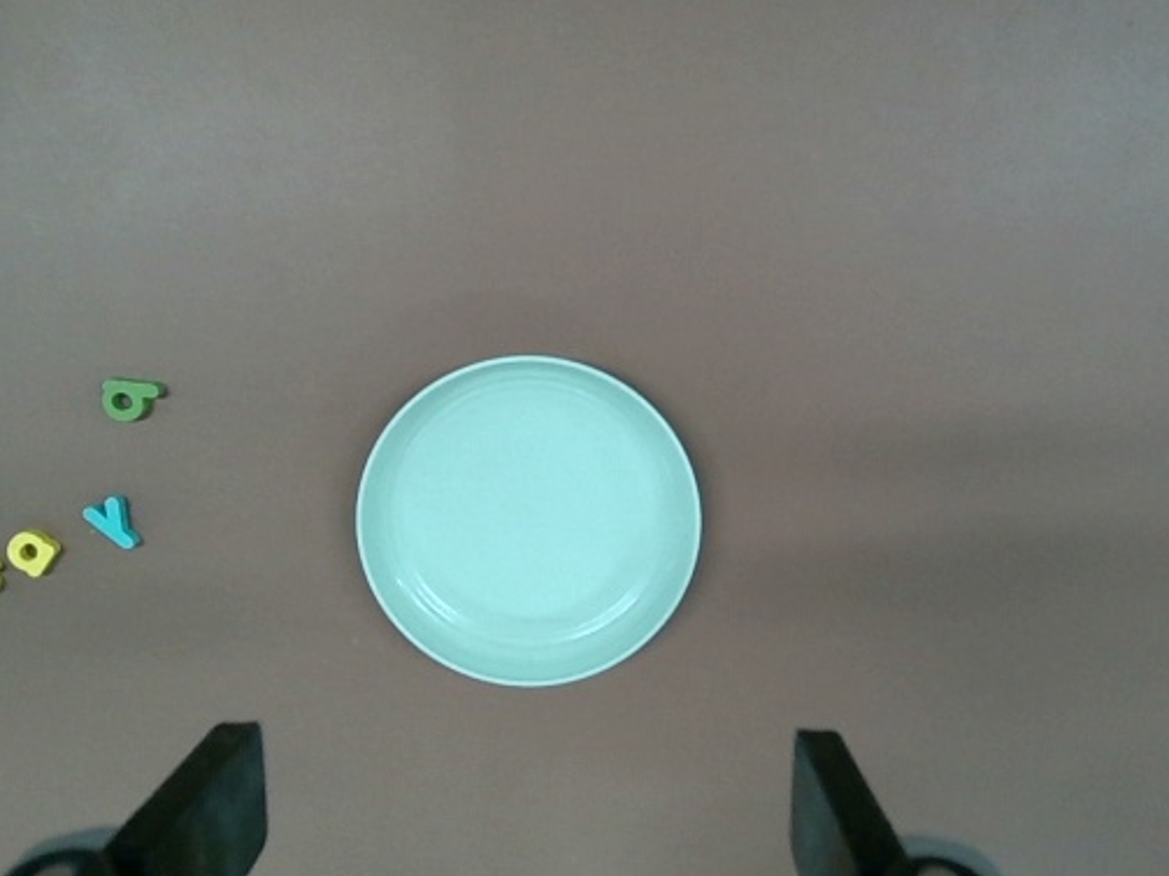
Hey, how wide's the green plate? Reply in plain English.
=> To fit around the green plate, the fingers should spread 19.9 centimetres.
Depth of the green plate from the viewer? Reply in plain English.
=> In camera coordinates, the green plate has a depth of 53.9 centimetres.
